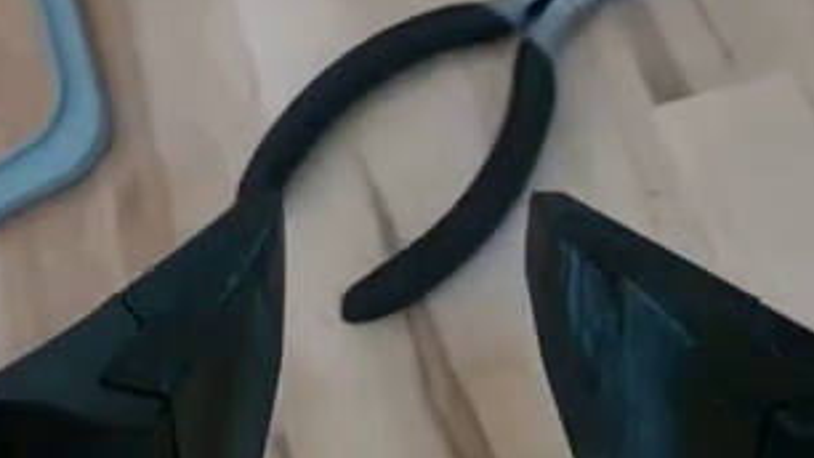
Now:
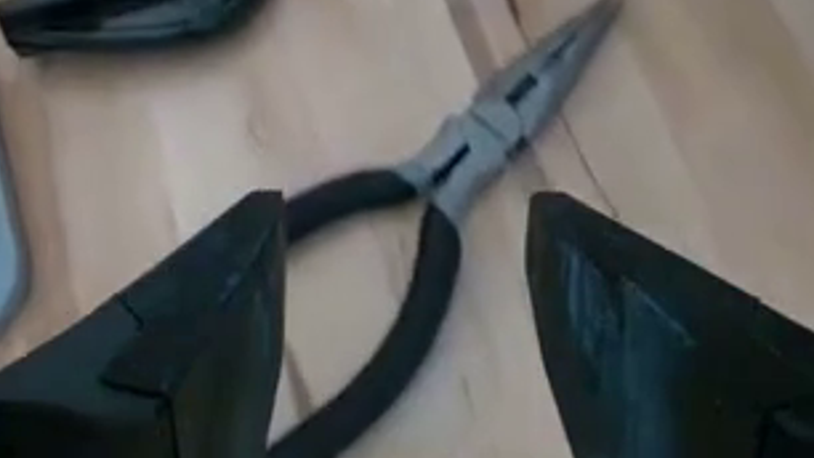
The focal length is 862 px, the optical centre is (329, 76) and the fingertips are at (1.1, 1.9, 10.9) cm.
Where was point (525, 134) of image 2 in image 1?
out of view
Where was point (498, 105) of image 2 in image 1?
out of view
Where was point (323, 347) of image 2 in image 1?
[410, 187]
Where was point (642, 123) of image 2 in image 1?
out of view
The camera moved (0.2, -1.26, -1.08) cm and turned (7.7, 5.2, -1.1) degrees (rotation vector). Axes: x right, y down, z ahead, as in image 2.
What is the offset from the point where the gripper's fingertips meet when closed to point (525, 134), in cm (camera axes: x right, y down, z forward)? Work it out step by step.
Match in image 1: out of view, so can't triangulate
Depth by eye ≈ 22.5 cm
Right of the camera = (x − centre x) × depth ÷ focal length = (525 − 329) × 22.5 ÷ 862 = 5.1 cm
Down from the camera = (y − centre y) × depth ÷ focal length = (134 − 76) × 22.5 ÷ 862 = 1.5 cm
Offset = (right, down, depth) − fingertips = (5.1, 1.5, 22.5) − (1.1, 1.9, 10.9) = (4.0, -0.4, 11.6) cm
Is that point where the fingertips would close? no
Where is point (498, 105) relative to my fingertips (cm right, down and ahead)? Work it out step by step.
Match in image 1: out of view, so can't triangulate
Depth by eye ≈ 22.8 cm
Right of the camera = (x − centre x) × depth ÷ focal length = (498 − 329) × 22.8 ÷ 862 = 4.5 cm
Down from the camera = (y − centre y) × depth ÷ focal length = (105 − 76) × 22.8 ÷ 862 = 0.8 cm
Offset = (right, down, depth) − fingertips = (4.5, 0.8, 22.8) − (1.1, 1.9, 10.9) = (3.4, -1.1, 11.9) cm
Is that point where the fingertips would close? no
